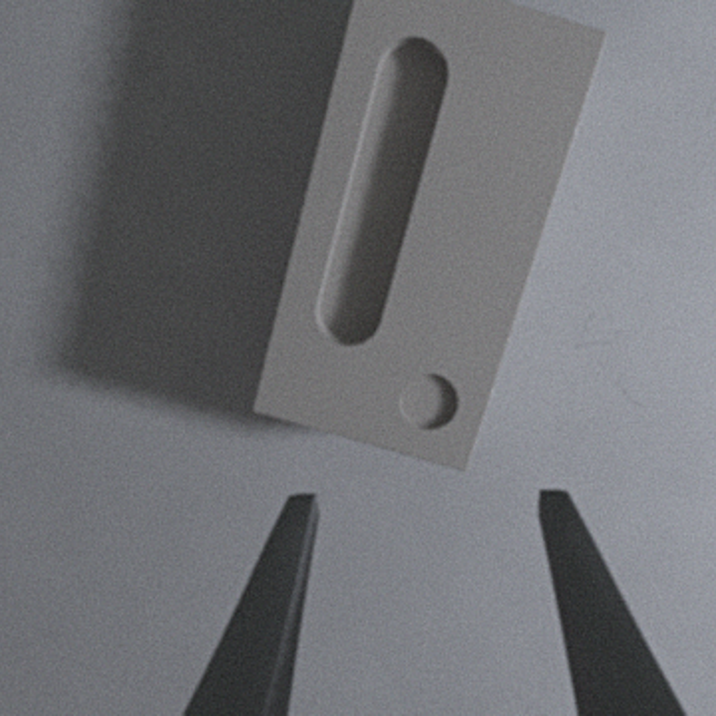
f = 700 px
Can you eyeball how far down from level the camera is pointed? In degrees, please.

77

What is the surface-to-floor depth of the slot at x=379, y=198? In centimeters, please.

1.0

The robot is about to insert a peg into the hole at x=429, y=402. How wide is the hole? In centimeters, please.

2.1

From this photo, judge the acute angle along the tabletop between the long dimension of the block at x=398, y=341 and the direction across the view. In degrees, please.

75

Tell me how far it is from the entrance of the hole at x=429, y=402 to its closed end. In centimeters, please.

0.3

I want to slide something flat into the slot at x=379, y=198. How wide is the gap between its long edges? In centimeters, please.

2.3

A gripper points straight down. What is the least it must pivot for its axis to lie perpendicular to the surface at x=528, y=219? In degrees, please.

0

